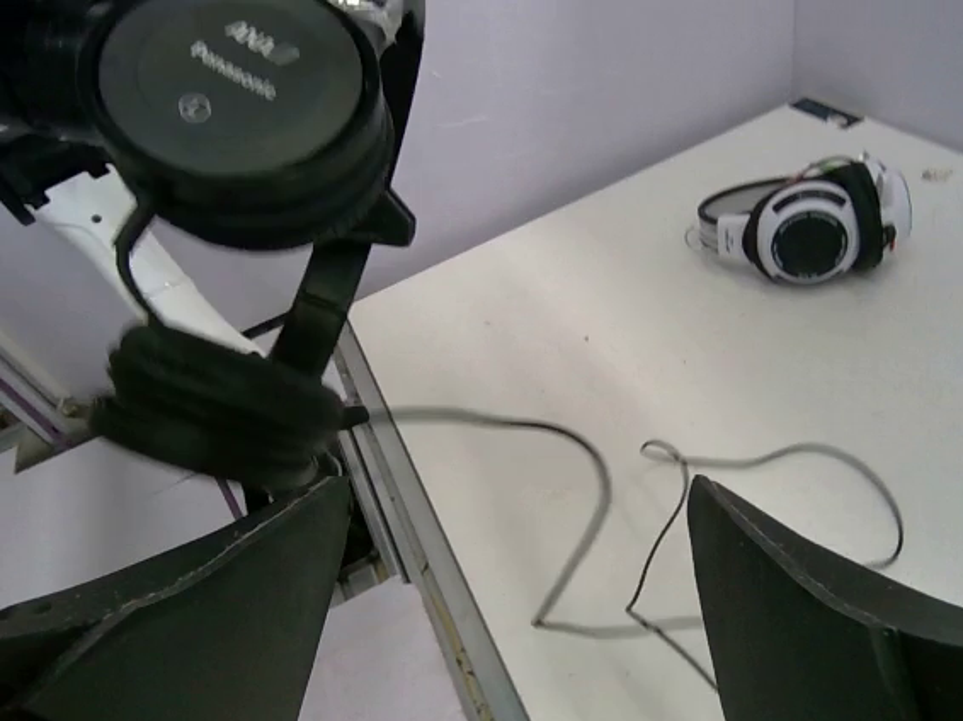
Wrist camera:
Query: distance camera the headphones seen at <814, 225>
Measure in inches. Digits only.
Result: 23.6
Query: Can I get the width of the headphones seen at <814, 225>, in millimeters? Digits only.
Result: 99
